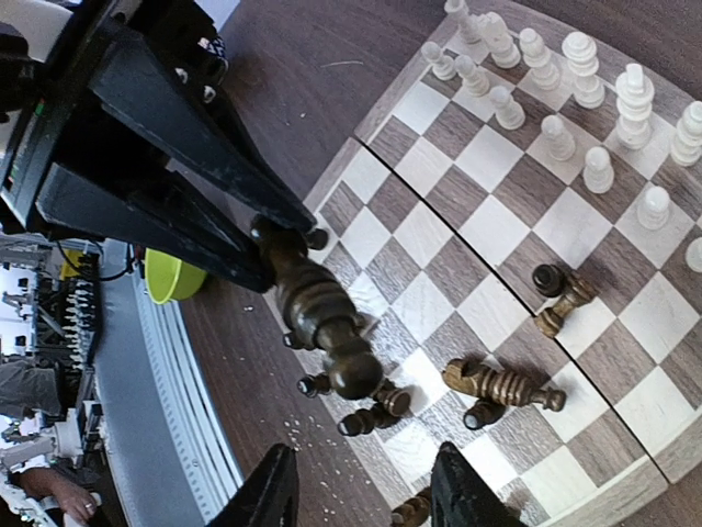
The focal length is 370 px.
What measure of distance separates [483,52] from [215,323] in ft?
1.180

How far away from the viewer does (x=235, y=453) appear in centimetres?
34.1

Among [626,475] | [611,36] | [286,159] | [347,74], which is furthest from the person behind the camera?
[286,159]

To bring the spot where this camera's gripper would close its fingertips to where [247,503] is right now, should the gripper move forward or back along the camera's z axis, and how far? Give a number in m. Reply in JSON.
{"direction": "back", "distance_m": 0.029}

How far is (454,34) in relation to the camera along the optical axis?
0.704ft

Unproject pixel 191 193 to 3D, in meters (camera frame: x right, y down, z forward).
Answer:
(-0.063, -0.026, 0.132)

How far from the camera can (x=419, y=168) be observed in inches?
8.65

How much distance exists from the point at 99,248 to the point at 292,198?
0.894 m

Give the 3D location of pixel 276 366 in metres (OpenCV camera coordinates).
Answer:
(-0.070, 0.093, 0.314)

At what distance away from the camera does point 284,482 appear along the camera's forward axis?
8.1 cm

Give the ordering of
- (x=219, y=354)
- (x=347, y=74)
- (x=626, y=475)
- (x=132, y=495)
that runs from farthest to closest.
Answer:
(x=132, y=495), (x=219, y=354), (x=347, y=74), (x=626, y=475)

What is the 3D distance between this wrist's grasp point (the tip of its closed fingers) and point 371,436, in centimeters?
13.6

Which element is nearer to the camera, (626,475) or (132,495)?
(626,475)

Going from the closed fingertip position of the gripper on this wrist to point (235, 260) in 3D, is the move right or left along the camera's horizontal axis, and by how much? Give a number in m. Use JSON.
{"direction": "left", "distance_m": 0.037}

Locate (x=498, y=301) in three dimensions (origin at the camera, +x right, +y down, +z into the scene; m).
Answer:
(0.072, 0.021, 0.180)

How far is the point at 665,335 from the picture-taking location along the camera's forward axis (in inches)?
4.91

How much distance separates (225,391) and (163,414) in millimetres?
180

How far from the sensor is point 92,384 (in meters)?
0.739

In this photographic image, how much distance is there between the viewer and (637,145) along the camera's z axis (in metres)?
0.137

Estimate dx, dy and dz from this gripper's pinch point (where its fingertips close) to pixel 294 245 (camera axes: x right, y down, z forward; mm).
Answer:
(-20, -59, 17)

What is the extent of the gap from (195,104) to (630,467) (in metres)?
0.223

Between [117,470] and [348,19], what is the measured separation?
35.53 inches

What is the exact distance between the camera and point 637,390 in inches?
5.07

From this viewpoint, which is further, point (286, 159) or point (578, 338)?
point (286, 159)

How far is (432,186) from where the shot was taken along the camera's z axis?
21.2 centimetres

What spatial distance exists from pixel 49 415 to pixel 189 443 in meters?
2.807

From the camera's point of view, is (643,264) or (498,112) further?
(498,112)
